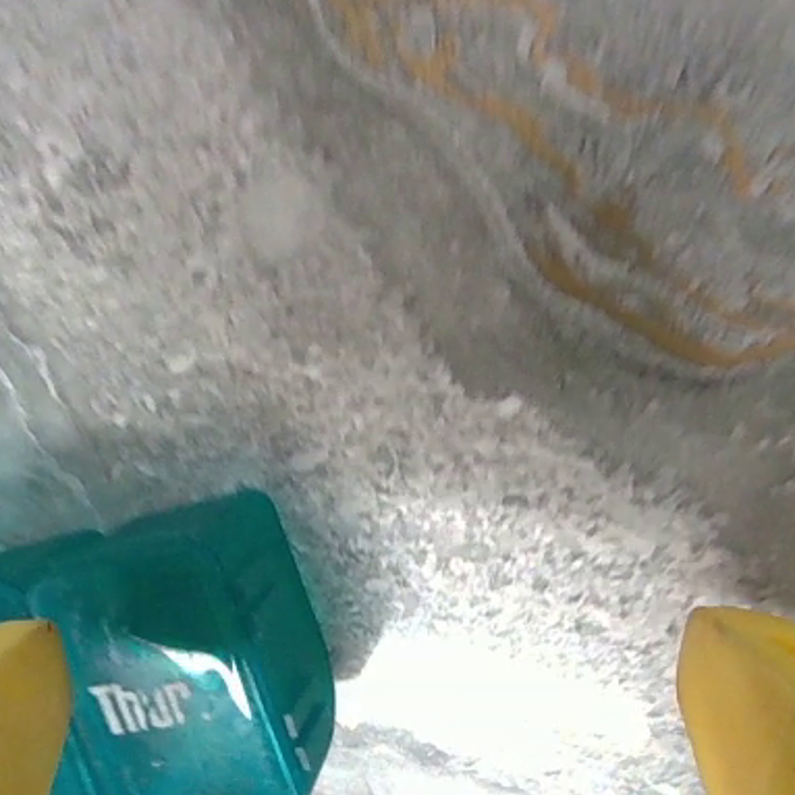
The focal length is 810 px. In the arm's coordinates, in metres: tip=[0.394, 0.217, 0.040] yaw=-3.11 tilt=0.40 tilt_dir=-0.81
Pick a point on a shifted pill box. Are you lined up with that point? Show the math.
Shifted pill box: pixel (177, 663)
Where the gripper would land: (414, 576)
Gap right in the image ≈ -0.025 m
Gap up in the image ≈ -0.004 m
Image right, in the arm's axes = (cos(yaw), sin(yaw)) = (cos(-3.11), sin(-3.11)) = (-1.000, -0.032)
Image up, in the arm's axes = (-sin(yaw), cos(yaw)) = (0.032, -1.000)
Move = gap right · image right + gap up · image up = -0.025 · (-1.000, -0.032) + (-0.004) · (0.032, -1.000) = (0.025, 0.005) m
Target = tip + move = (0.394, 0.217) + (0.025, 0.005) = (0.419, 0.222) m
Length of the move = √(0.025² + 0.005²) = 0.025 m
Lined up (within 0.02 m)? 0.025 ≥ 0.02, so no
